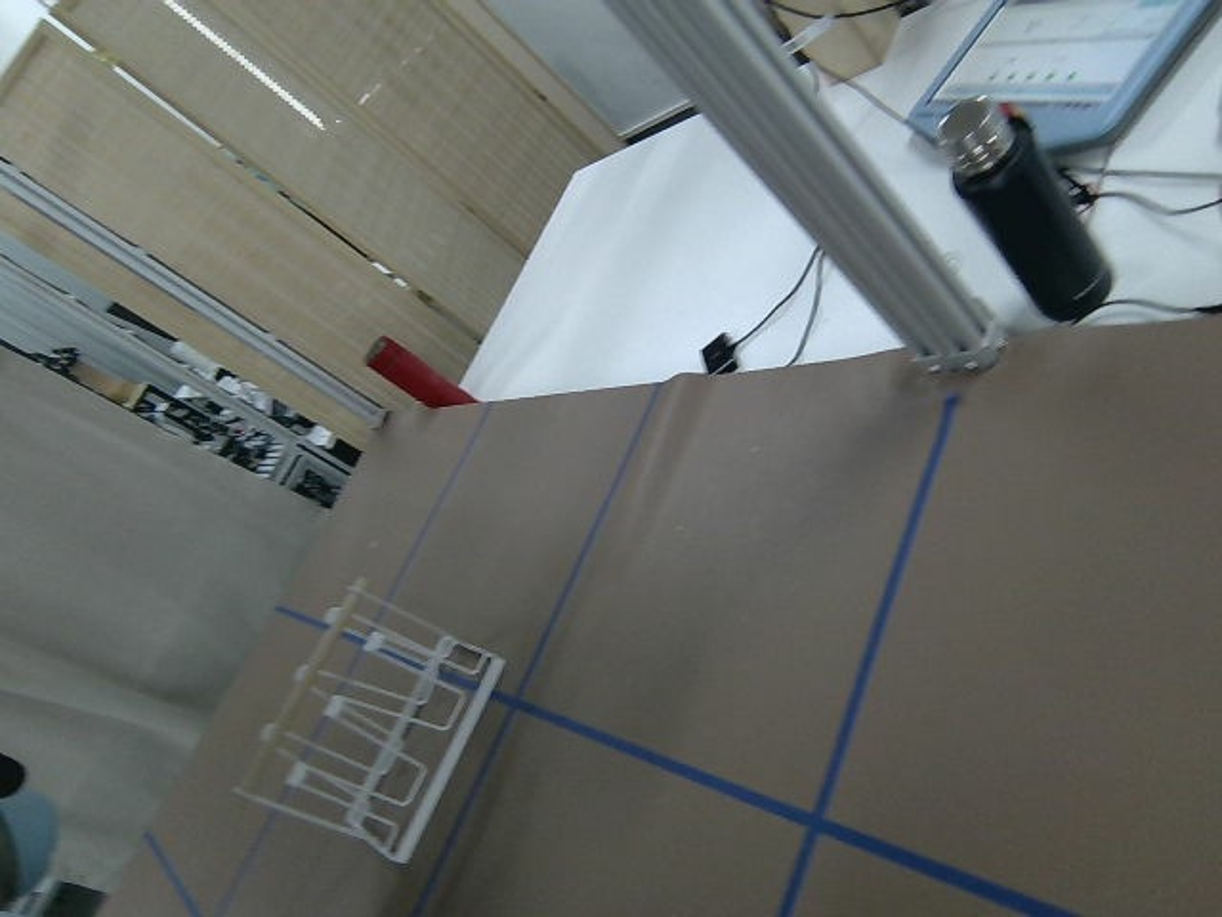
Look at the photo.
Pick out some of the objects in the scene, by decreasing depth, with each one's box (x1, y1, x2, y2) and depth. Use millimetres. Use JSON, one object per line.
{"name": "bamboo blind", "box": [57, 0, 598, 336], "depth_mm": 2250}
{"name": "bamboo blind", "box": [0, 27, 474, 405], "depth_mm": 1718}
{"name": "red cylinder", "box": [367, 336, 477, 409], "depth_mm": 1512}
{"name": "white dish rack", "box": [237, 581, 504, 864], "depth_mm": 1167}
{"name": "black power plug", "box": [701, 332, 739, 374], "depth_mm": 1159}
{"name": "black thermos bottle", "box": [939, 97, 1111, 321], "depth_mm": 644}

